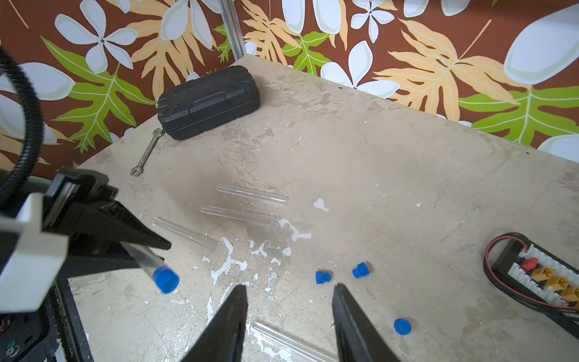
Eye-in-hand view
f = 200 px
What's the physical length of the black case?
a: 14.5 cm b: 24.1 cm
b
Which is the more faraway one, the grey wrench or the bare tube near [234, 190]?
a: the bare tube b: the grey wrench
b
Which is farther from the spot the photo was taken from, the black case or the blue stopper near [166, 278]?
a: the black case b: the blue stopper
a
